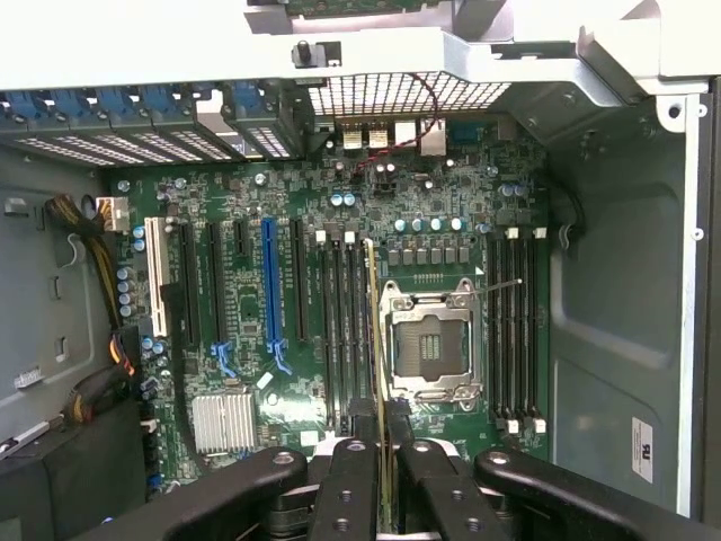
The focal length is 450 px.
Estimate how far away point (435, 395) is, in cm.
34.1
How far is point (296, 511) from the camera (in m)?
0.095
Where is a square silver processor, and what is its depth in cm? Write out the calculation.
Position in the image: (429, 329)
Edges: (429, 292), (432, 400)
Apparent size = sqrt((432 - 429)^2 + (400 - 292)^2) = 108 px
Actual size ≈ 8.4 cm
Depth = focal length * actual size / apparent size = 450 * 8.4 / 108 = 35.0 cm
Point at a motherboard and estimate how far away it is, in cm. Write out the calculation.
Position in the image: (272, 248)
Edges: (126, 318), (548, 286)
Apparent size = sqrt((548 - 126)^2 + (318 - 286)^2) = 423 px
Actual size ≈ 32.4 cm
Depth = focal length * actual size / apparent size = 450 * 32.4 / 423 = 34.5 cm
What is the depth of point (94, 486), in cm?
26.3
